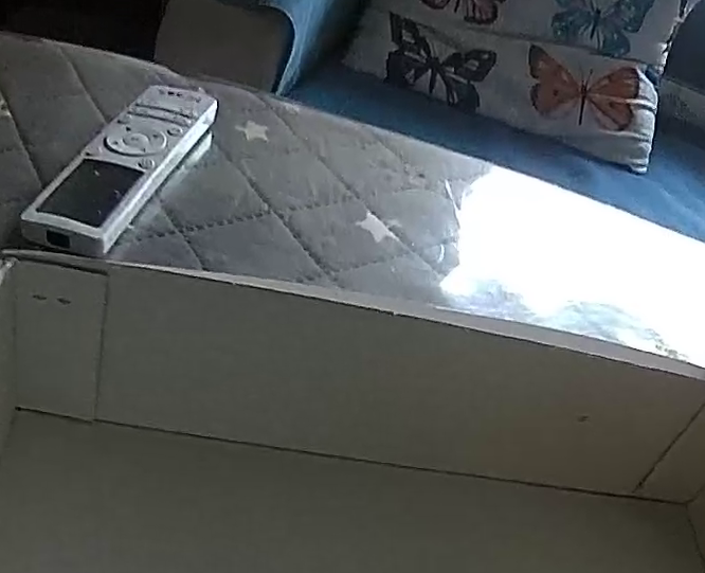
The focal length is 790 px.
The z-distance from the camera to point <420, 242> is 0.413 metres.
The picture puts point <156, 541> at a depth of 0.232 metres.
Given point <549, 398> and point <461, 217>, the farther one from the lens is point <461, 217>.
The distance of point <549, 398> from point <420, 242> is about 0.166 metres.
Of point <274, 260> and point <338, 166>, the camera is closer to point <274, 260>.
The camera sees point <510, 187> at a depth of 0.490 metres.
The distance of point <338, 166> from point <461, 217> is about 0.077 metres.
